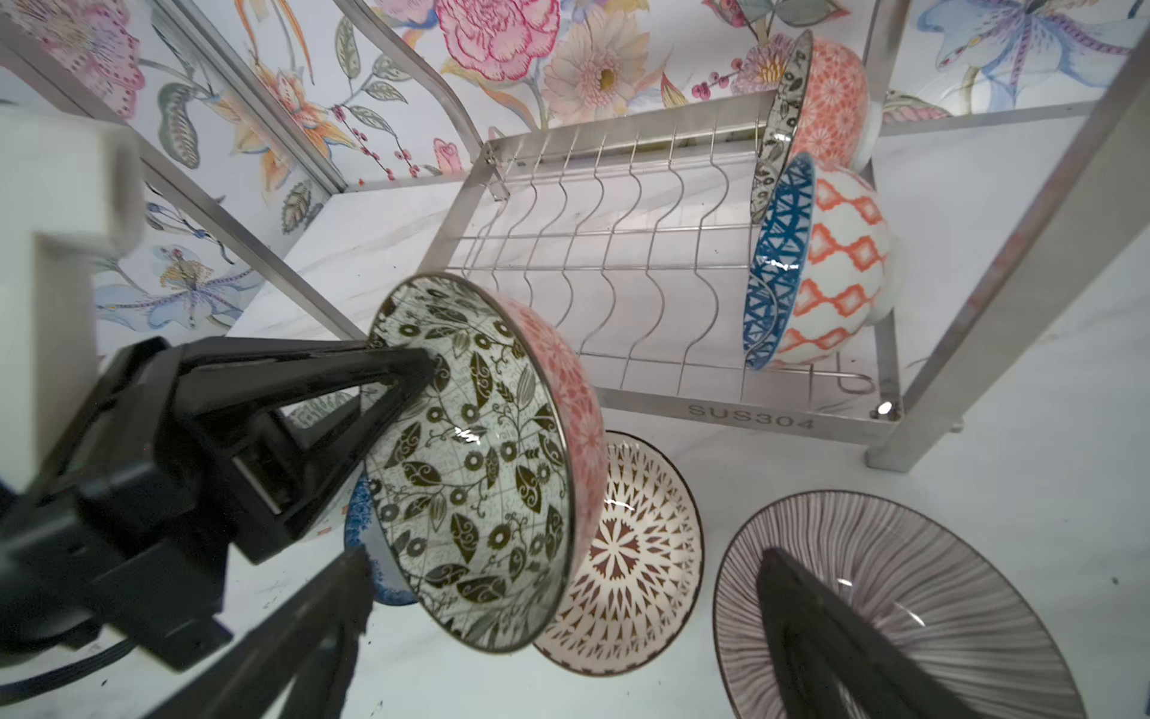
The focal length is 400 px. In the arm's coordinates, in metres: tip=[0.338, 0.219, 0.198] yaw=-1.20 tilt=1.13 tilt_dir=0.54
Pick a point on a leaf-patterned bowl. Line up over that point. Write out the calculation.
Leaf-patterned bowl: at (480, 460)
Spot straight below the gripper: (571, 576)
Gap right in the image ≈ -0.059 m
Gap up in the image ≈ 0.054 m
Image right, in the arm's axes = (cos(yaw), sin(yaw)) = (cos(-1.20), sin(-1.20)) = (0.362, -0.932)
Image up, in the arm's axes = (-sin(yaw), cos(yaw)) = (0.932, 0.362)
Move = gap right * image right + gap up * image up = -0.059 * (0.362, -0.932) + 0.054 * (0.932, 0.362) = (0.029, 0.075) m
Target = tip + move = (0.338, 0.219) + (0.029, 0.075) = (0.367, 0.294) m
Length of the move = sqrt(0.029^2 + 0.075^2) = 0.080 m
Lined up to begin with (within 0.02 m)? 0.080 >= 0.02, so no
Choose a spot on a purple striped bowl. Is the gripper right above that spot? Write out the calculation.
Purple striped bowl: at (933, 592)
Spot straight below the gripper: (571, 576)
Gap right in the image ≈ 0.120 m
Gap up in the image ≈ 0.004 m
Image right, in the arm's axes = (cos(yaw), sin(yaw)) = (cos(-1.20), sin(-1.20)) = (0.362, -0.932)
Image up, in the arm's axes = (-sin(yaw), cos(yaw)) = (0.932, 0.362)
Move = gap right * image right + gap up * image up = 0.120 * (0.362, -0.932) + 0.004 * (0.932, 0.362) = (0.047, -0.110) m
Target = tip + move = (0.338, 0.219) + (0.047, -0.110) = (0.385, 0.109) m
Length of the move = sqrt(0.047^2 + (-0.110)^2) = 0.120 m
Lined up (within 0.02 m)? 0.120 >= 0.02, so no
